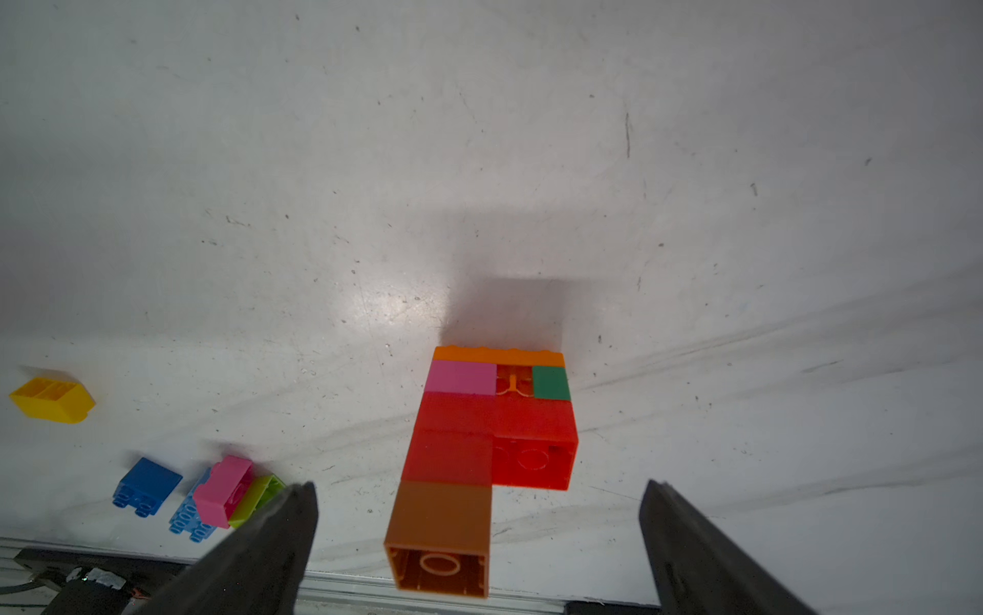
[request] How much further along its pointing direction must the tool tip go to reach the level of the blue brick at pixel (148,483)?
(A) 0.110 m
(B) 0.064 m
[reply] A
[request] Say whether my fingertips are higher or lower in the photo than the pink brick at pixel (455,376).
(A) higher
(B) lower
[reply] B
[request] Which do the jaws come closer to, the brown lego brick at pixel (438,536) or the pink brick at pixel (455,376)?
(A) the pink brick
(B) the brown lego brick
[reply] B
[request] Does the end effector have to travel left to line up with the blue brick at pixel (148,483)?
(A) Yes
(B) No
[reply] A
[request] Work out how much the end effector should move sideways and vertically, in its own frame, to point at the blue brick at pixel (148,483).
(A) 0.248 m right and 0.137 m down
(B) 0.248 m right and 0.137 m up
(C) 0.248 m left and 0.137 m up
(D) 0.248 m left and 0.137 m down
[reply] D
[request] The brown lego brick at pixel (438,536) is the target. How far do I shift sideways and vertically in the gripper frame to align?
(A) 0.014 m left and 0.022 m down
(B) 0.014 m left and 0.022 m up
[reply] A
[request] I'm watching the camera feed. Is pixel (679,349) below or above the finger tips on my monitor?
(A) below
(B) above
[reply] B
